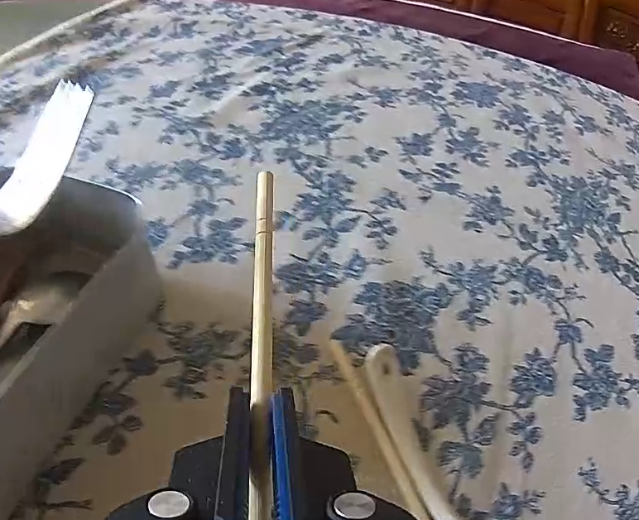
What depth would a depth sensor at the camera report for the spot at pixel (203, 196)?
12.7 inches
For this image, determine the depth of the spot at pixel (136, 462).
7.6 inches
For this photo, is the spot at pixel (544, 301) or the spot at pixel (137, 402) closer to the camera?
The spot at pixel (137, 402)
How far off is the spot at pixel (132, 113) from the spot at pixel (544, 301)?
13.7 inches
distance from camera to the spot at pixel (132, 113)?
15.8 inches
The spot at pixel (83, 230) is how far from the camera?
10.4 inches
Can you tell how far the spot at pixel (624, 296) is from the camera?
11.1 inches
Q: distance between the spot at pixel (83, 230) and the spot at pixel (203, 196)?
3.4 inches
